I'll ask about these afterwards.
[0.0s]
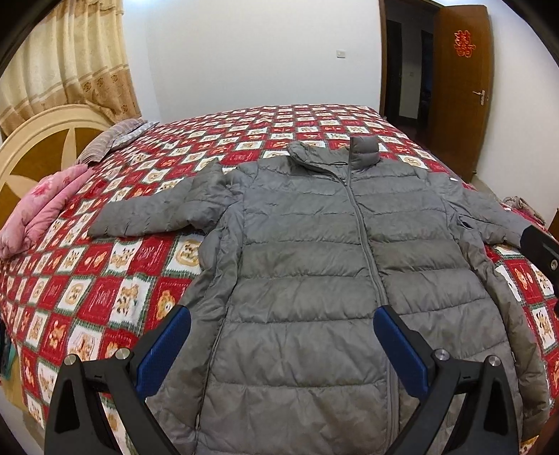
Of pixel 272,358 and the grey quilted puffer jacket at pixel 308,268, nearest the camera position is pixel 272,358.
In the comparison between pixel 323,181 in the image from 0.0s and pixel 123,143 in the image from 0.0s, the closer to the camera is pixel 323,181 in the image from 0.0s.
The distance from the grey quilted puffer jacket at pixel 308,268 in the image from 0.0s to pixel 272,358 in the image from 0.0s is 110 mm.
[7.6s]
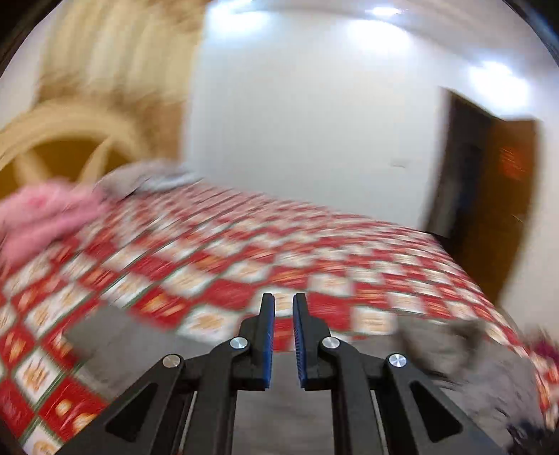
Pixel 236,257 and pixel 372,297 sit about 343 mm from each other.
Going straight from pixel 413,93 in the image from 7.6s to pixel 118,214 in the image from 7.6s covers 2498 mm.
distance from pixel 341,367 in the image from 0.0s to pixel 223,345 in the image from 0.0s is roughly 113 mm
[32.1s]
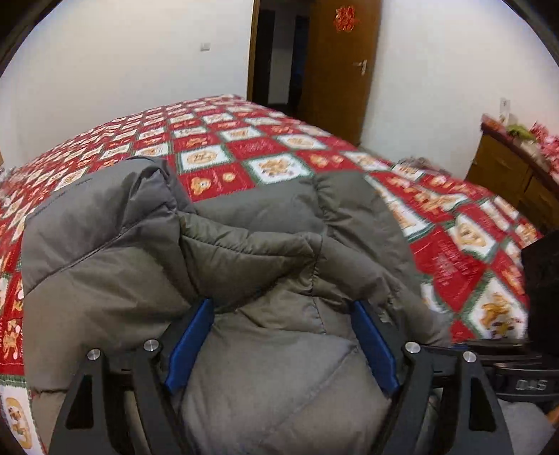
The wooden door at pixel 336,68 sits 1739 mm from the camera.
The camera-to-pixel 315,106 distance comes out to 2246 mm.
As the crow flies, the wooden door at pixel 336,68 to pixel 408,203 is 2167 mm.
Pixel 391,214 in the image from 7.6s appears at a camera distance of 1971 mm.
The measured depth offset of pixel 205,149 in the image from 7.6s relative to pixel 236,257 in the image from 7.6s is 1533 mm.
